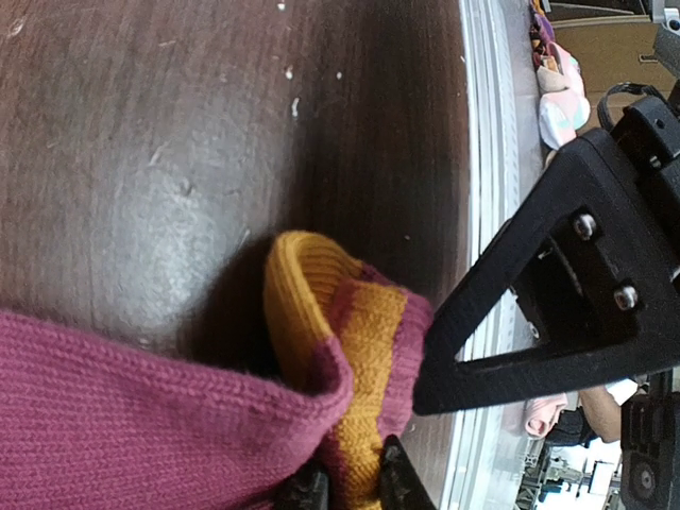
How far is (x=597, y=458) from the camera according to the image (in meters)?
2.29

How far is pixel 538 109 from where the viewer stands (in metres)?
0.47

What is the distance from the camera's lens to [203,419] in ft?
0.18

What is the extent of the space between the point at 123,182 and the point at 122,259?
13 mm

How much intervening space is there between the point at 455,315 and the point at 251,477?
0.06m

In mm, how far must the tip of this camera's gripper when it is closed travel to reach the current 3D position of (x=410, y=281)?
68

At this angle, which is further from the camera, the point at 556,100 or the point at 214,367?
the point at 556,100

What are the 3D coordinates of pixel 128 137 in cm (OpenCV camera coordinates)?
(-3.9, -2.2, 5.2)

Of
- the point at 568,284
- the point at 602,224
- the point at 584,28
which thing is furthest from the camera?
the point at 584,28

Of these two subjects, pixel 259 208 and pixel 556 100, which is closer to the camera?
pixel 259 208

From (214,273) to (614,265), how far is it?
96 mm

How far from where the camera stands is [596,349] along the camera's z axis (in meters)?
0.07

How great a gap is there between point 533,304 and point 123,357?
13.3cm

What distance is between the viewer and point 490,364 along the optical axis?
8.5 cm

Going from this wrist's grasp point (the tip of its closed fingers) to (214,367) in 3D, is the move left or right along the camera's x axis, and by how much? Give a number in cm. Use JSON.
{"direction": "left", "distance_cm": 2.9}

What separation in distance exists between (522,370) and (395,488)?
4.2 centimetres

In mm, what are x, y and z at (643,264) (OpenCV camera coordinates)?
(74, -1, 69)

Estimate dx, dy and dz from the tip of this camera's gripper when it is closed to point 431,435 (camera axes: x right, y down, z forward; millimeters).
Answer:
(42, 34, 75)

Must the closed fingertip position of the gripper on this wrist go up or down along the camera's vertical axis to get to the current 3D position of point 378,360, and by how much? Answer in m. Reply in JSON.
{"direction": "up", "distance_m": 0.032}

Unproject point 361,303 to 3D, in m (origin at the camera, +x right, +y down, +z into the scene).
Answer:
(0.003, 0.008, 0.081)

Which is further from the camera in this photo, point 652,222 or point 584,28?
point 584,28

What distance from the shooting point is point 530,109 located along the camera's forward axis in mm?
397

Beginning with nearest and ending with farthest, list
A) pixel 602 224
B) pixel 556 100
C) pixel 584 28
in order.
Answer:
pixel 602 224
pixel 556 100
pixel 584 28

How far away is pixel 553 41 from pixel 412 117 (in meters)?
0.68

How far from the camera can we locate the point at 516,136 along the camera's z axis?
29.2 centimetres

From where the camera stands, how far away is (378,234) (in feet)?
0.38

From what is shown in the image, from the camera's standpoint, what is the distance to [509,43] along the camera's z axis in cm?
31.2
